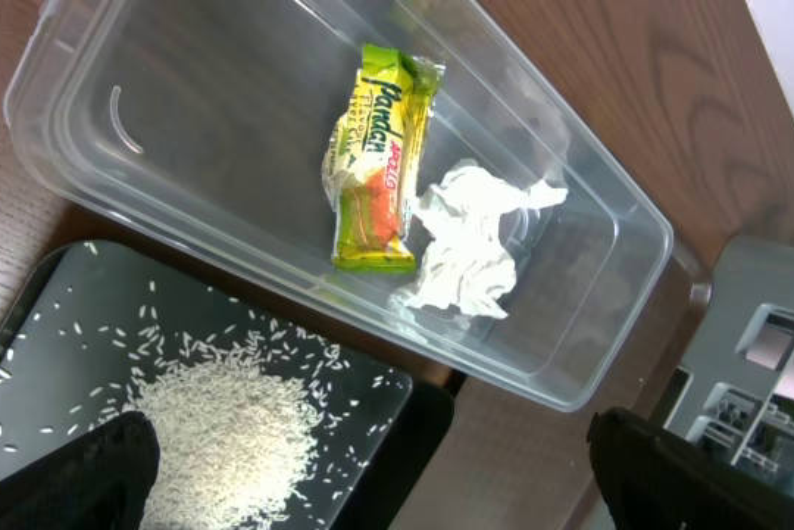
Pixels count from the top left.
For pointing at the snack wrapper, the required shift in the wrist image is up.
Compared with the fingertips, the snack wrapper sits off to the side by 4 millimeters right.
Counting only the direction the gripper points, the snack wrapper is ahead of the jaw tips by 180 millimeters.
